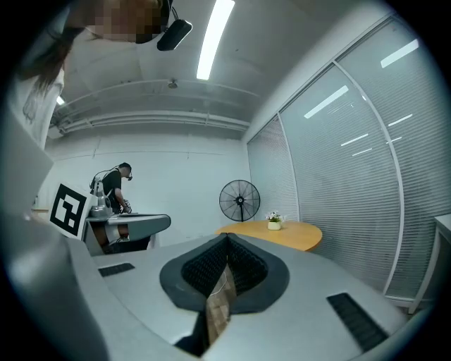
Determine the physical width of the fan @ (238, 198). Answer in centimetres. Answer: 80.4
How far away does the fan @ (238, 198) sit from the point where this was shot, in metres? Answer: 2.017
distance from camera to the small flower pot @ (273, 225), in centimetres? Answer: 94.4
